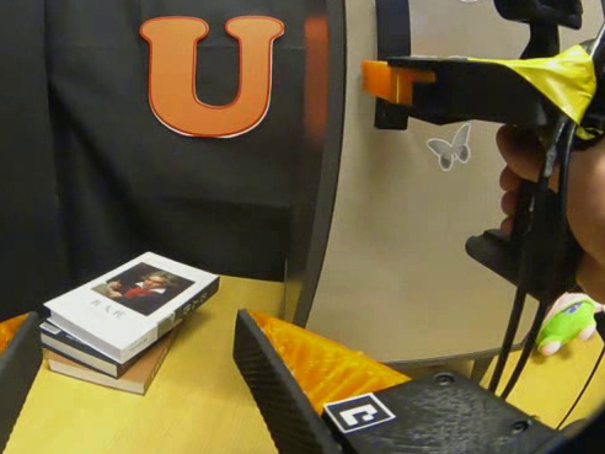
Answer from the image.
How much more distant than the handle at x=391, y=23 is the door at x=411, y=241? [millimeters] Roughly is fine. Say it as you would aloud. One hundred nineteen millimetres
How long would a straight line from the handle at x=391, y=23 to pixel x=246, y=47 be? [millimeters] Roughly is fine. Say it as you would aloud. Five hundred forty millimetres
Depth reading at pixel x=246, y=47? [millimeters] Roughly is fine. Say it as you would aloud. Seven hundred forty millimetres
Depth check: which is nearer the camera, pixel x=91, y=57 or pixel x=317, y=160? Pixel x=317, y=160
